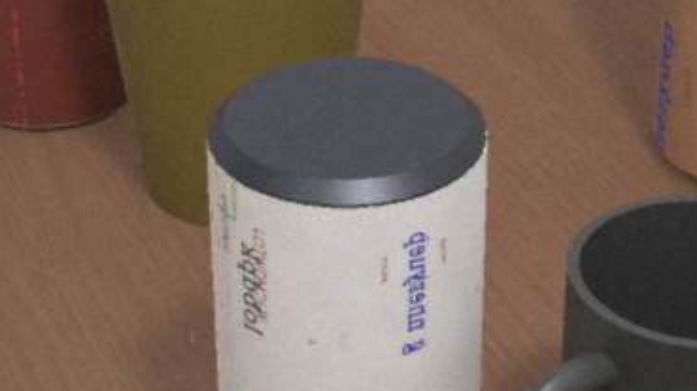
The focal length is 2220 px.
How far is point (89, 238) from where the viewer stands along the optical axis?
0.699 metres

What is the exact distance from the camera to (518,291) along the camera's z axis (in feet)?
2.205

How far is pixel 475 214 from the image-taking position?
51.8 cm

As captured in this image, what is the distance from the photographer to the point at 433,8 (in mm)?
831
